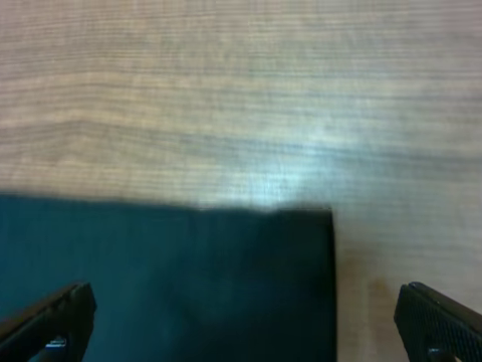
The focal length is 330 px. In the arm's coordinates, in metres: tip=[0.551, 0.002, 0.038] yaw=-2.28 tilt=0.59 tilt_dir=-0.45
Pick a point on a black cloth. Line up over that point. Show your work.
Black cloth: at (211, 280)
Where the gripper would land: (262, 277)
Offset right in the picture ≈ -0.022 m
Offset up in the picture ≈ -0.002 m
Picture right, in the arm's axes = (cos(yaw), sin(yaw)) = (cos(-2.28), sin(-2.28)) = (-0.651, -0.759)
Picture up, in the arm's axes = (-sin(yaw), cos(yaw)) = (0.759, -0.651)
Move = offset right × picture right + offset up × picture up = -0.022 × (-0.651, -0.759) + (-0.002) × (0.759, -0.651) = (0.013, 0.018) m
Goal = tip + move = (0.551, 0.002) + (0.013, 0.018) = (0.564, 0.020) m
Length of the move = √(0.013² + 0.018²) = 0.022 m
Lined up before the move (within 0.02 m)? 0.022 ≥ 0.02, so no
